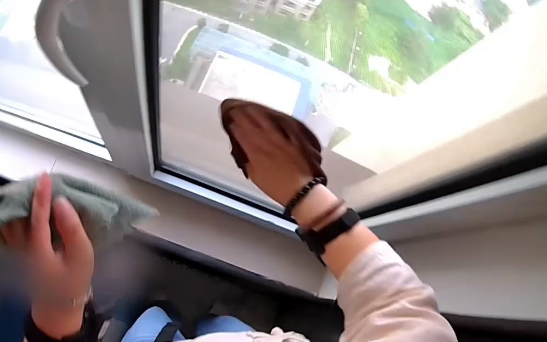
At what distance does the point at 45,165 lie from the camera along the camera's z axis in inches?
27.73

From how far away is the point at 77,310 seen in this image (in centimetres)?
25.3

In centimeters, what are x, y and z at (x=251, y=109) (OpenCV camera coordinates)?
(-2.5, -7.2, 38.8)

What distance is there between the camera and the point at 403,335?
0.269 metres

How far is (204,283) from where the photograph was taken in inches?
44.32

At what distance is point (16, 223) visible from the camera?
199 mm

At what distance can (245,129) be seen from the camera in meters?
0.407

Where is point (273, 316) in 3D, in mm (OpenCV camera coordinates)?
(6, 537, 1174)

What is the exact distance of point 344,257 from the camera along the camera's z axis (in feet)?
1.257

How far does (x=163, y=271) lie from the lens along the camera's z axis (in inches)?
43.60

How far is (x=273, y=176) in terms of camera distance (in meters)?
0.419
